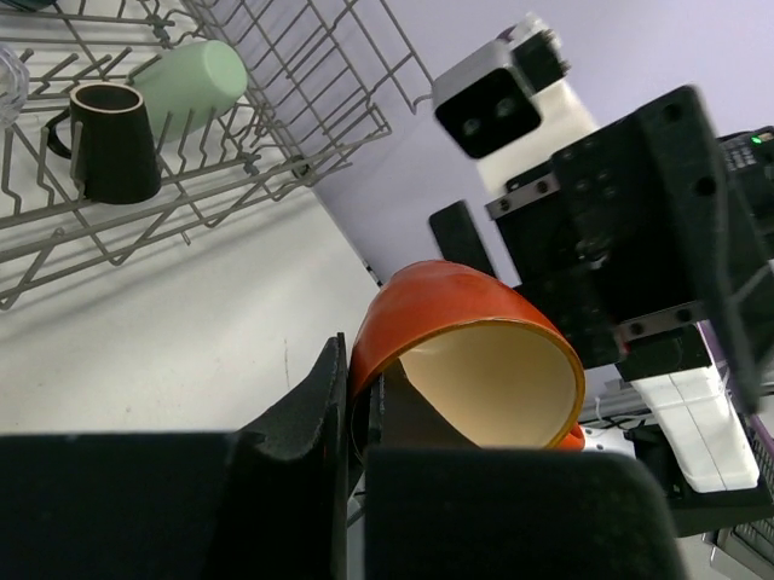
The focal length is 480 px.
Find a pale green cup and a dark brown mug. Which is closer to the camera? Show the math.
Pale green cup: pixel (191, 82), depth ≈ 43.2 cm
Dark brown mug: pixel (113, 144), depth ≈ 36.4 cm
Compare the depths: 36.4 < 43.2
Answer: dark brown mug
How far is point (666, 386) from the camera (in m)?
0.338
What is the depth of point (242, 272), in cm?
54.9
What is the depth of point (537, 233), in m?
0.235
